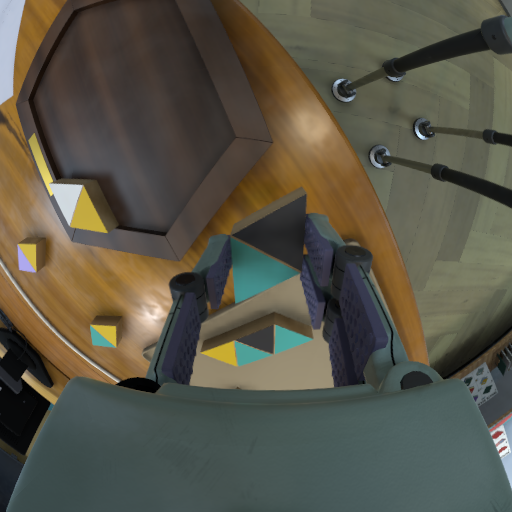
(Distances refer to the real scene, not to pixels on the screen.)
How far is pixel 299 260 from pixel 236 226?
0.140 feet

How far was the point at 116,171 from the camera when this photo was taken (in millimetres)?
178

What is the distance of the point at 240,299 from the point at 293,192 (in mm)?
76

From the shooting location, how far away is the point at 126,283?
0.816ft

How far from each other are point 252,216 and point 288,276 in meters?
0.042

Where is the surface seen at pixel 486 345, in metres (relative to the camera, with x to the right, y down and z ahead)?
(2.182, 0.847, 1.434)

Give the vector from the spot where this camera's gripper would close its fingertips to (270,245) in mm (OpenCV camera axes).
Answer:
(2, -9, 8)

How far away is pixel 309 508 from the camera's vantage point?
18 mm

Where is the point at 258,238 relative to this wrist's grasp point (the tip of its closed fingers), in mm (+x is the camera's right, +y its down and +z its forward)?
(-5, -13, 6)

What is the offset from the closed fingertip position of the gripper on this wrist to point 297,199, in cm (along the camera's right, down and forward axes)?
(1.6, -3.3, -0.5)

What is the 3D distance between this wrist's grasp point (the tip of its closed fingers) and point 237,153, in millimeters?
86

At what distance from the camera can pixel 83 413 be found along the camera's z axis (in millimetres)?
28

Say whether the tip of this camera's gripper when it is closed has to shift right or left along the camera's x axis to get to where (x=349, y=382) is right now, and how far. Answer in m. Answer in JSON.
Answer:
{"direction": "right", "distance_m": 0.024}

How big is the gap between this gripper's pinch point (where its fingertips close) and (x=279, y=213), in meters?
0.027

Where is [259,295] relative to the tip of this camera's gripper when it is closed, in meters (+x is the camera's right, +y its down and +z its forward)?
(-0.003, 0.035, 0.102)

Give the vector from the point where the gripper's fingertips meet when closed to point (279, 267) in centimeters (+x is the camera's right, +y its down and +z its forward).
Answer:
(0.8, 0.3, 1.4)

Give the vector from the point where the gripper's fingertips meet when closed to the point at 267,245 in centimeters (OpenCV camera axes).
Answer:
(0.0, -0.9, 0.8)

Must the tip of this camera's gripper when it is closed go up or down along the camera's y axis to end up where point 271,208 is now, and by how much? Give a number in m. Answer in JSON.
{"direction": "up", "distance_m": 0.030}

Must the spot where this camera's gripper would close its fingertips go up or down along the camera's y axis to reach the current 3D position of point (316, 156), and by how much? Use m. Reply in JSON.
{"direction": "up", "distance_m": 0.084}

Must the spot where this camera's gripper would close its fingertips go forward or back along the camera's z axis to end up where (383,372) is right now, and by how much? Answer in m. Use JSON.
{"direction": "back", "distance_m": 0.084}
